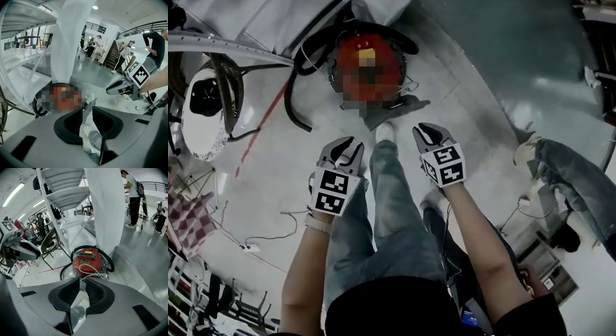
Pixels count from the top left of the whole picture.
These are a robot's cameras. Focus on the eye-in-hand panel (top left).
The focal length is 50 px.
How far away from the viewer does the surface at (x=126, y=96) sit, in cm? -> 77.3 cm
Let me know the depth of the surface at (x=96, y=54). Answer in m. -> 2.104 m
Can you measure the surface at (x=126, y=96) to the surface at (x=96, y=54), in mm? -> 2123 mm
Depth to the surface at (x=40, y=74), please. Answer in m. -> 0.734 m
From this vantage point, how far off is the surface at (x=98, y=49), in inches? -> 80.0 in
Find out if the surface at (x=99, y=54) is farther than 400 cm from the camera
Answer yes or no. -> no
